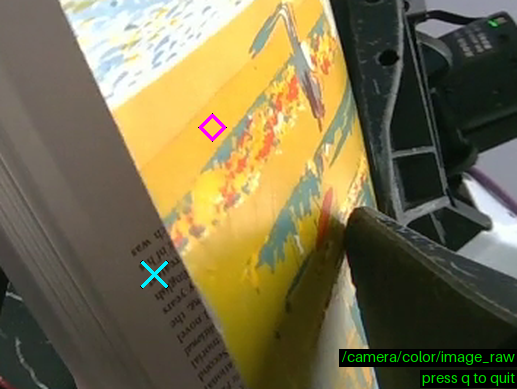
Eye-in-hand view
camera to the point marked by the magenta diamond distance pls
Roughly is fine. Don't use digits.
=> Ten centimetres
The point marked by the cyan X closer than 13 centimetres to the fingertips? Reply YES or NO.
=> YES
